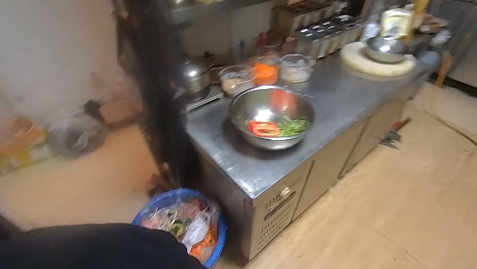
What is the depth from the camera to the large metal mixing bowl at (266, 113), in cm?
94.8
